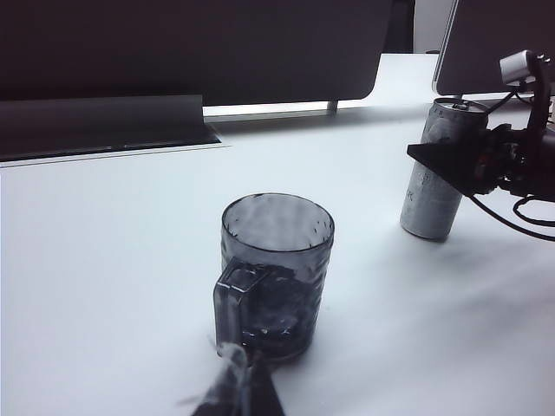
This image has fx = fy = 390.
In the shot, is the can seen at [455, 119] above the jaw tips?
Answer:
Yes.
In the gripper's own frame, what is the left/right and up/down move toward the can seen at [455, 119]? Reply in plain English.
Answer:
Shift 16.6 cm right and 2.6 cm down.
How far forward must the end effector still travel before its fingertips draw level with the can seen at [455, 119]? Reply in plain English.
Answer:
Roughly 30.2 cm.
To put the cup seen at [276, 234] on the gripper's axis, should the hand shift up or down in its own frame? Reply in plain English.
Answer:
Move the gripper down.
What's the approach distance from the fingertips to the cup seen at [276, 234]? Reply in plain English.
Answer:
Estimated 19.5 cm.
